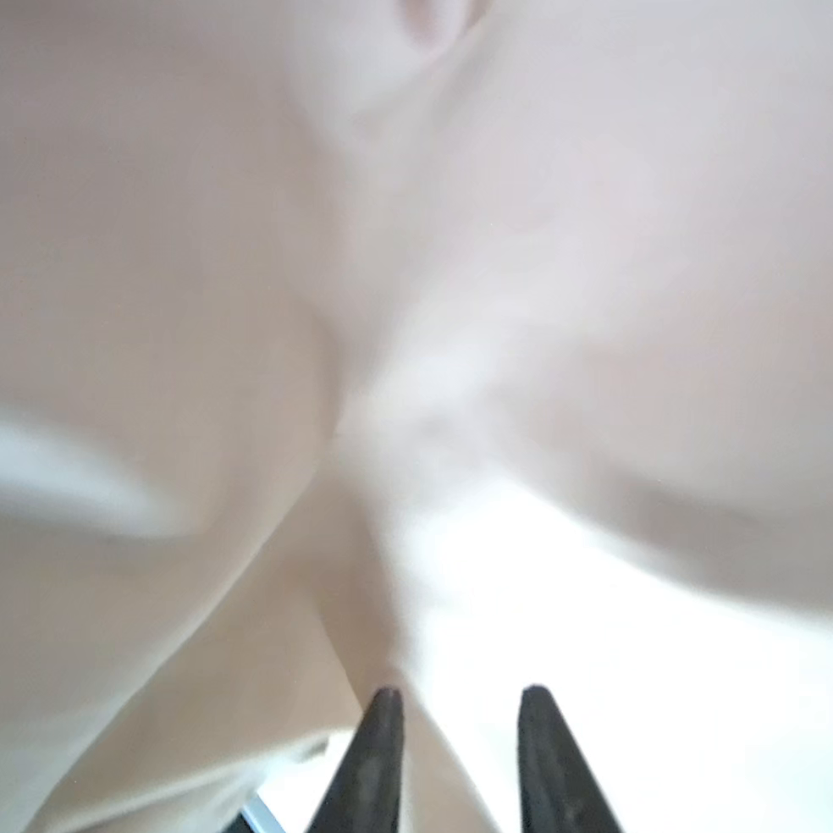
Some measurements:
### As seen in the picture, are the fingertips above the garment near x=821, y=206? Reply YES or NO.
NO.

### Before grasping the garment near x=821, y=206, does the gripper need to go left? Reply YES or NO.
NO

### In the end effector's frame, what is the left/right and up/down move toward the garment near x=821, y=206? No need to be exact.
It's 0.06 m to the right and 0.07 m up in the gripper's frame.

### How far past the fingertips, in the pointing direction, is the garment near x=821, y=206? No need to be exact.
Close to 0.04 m.

